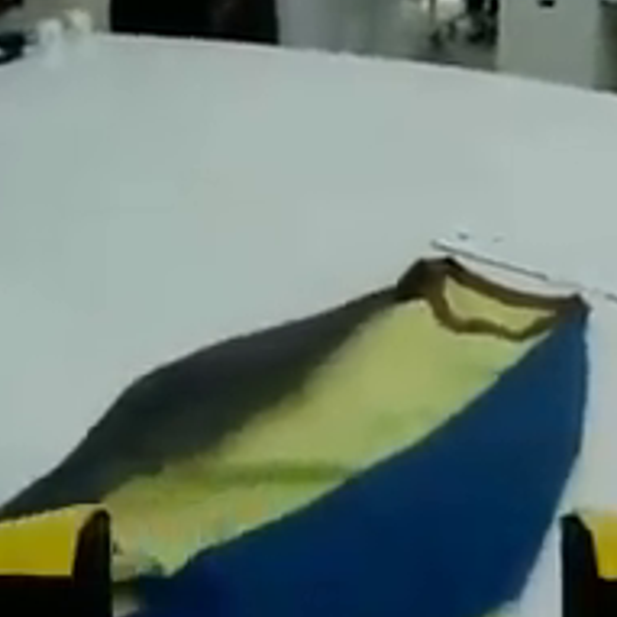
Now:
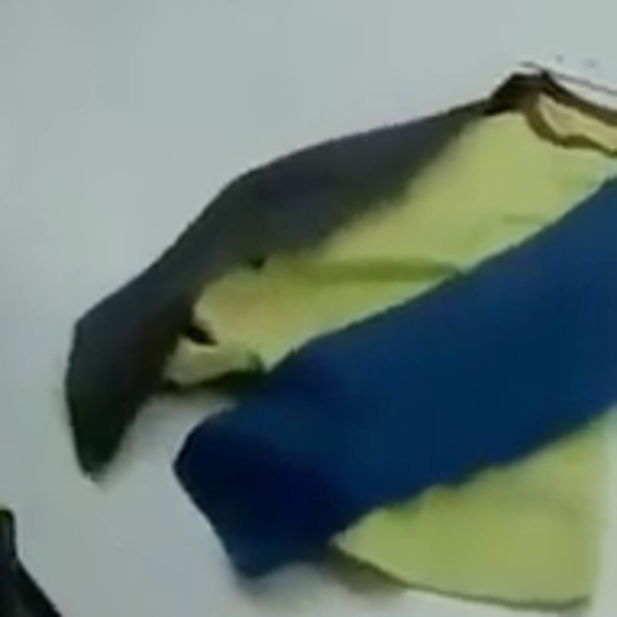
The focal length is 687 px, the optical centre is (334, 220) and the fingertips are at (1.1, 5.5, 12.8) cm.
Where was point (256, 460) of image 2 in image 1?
out of view
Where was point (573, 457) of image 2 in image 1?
out of view
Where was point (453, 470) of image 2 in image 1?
out of view
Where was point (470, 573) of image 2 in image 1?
out of view
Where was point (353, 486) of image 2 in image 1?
out of view
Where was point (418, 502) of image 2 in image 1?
out of view
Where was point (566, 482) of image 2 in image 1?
out of view
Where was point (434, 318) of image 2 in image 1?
[332, 518]
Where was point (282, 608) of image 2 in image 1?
out of view
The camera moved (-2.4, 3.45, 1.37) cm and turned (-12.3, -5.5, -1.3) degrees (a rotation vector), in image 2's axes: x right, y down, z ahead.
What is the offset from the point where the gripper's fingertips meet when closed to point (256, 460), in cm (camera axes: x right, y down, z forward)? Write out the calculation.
Match in image 1: out of view, so can't triangulate
Estimated depth ≈ 29.3 cm
Right of the camera ≈ -3.5 cm
Down from the camera ≈ 10.8 cm
From the fingertips = (right, down, depth) - fingertips = (-3.5, 10.8, 29.3) - (1.1, 5.5, 12.8) = (-4.6, 5.3, 16.5) cm
Would closing now pinch that exact spot? no
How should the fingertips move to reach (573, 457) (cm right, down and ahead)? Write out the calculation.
Match in image 1: out of view, so can't triangulate
Estimated depth ≈ 30.0 cm
Right of the camera ≈ 11.4 cm
Down from the camera ≈ 11.3 cm
From the fingertips = (right, down, depth) - fingertips = (11.4, 11.3, 30.0) - (1.1, 5.5, 12.8) = (10.3, 5.8, 17.2) cm
Would closing now pinch that exact spot? no
